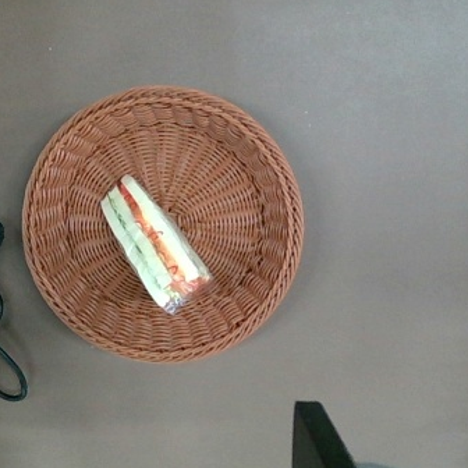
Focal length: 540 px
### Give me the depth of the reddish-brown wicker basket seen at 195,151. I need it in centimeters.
about 58.1 centimeters

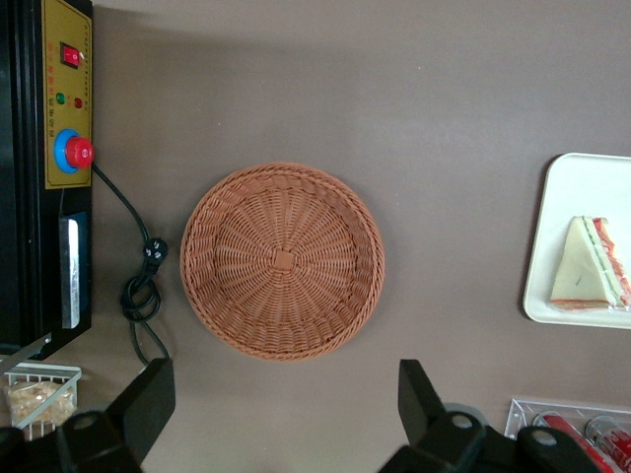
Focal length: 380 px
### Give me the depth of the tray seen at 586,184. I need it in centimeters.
about 57.2 centimeters

